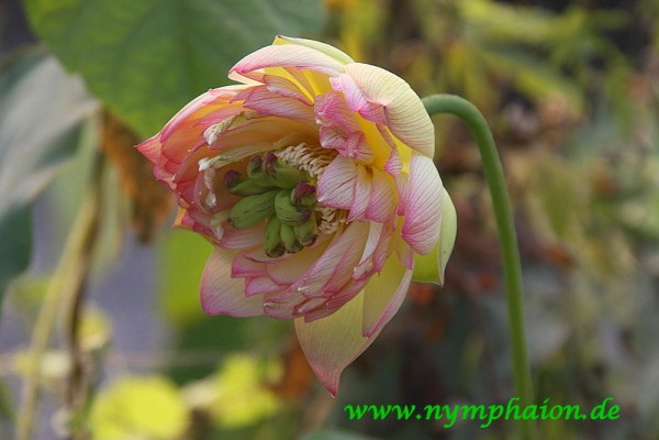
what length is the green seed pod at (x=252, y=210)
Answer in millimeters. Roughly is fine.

26 mm

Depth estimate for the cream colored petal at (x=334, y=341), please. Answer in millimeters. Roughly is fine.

638 mm

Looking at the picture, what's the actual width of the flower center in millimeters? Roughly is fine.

49 mm

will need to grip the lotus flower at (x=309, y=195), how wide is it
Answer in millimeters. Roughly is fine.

145 mm

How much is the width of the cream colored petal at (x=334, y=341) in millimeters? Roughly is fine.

45 mm

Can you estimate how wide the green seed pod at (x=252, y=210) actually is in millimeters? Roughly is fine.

13 mm

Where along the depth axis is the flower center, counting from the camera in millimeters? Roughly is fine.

634 mm

